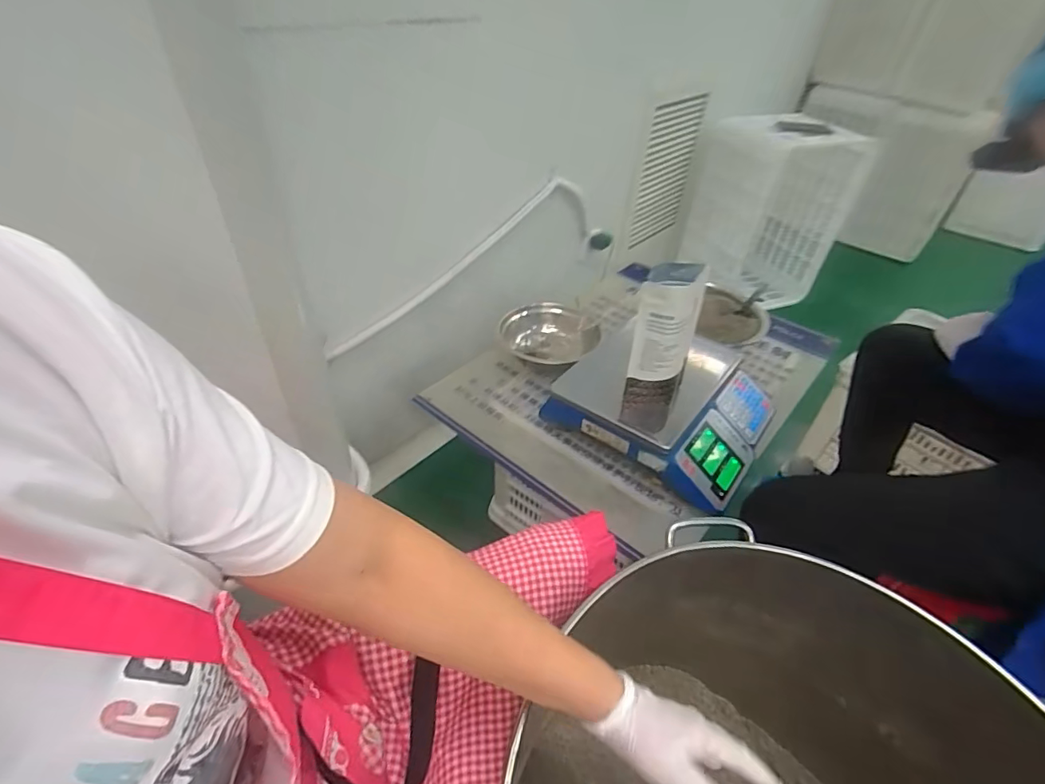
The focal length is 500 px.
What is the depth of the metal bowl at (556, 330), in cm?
106.0
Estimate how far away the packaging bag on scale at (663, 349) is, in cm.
74.9
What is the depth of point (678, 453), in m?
0.83
